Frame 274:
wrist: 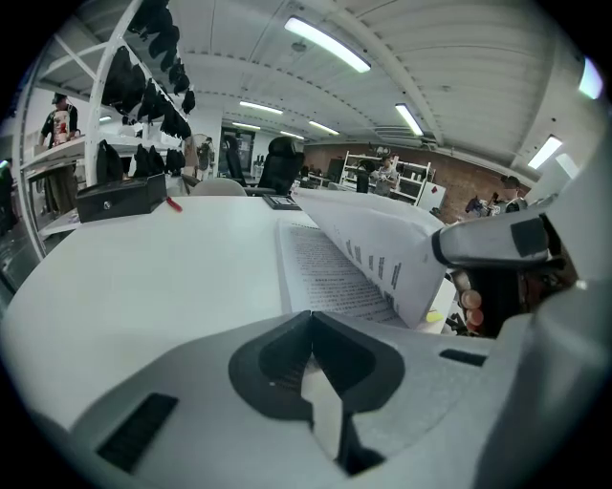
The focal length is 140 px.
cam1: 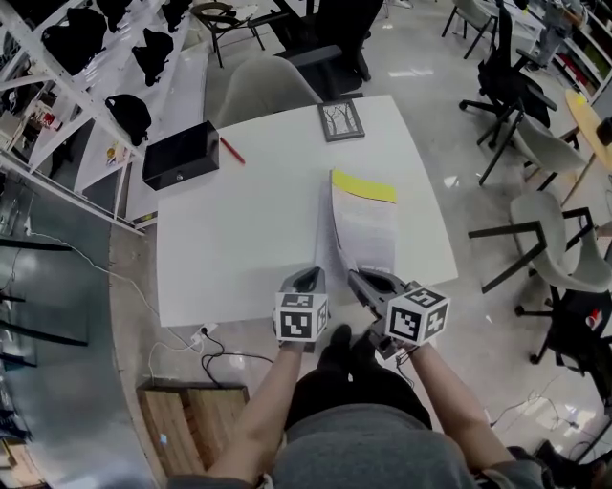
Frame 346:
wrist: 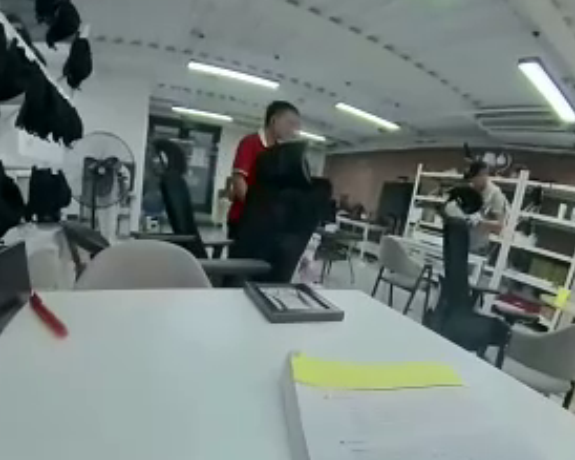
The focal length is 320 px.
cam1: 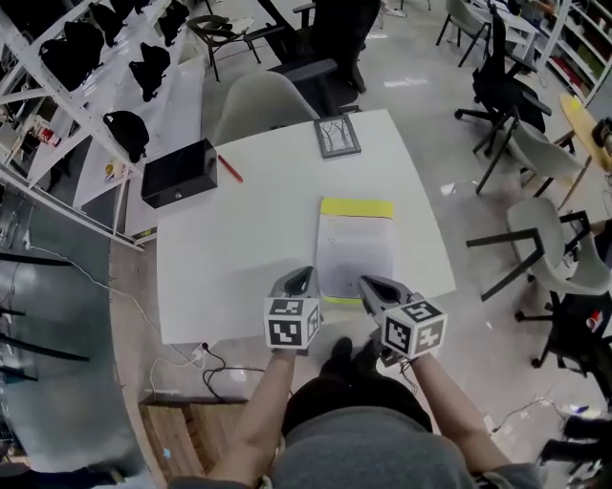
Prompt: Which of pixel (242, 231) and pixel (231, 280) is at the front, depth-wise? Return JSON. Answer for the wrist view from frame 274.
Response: {"answer": "pixel (231, 280)"}

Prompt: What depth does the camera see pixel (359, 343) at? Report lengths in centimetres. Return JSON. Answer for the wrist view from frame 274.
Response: {"answer_cm": 6.3}

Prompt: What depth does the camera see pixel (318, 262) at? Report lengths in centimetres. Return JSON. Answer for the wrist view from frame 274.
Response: {"answer_cm": 19.0}

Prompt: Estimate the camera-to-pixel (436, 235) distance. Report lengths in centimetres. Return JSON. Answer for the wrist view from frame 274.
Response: {"answer_cm": 7.7}

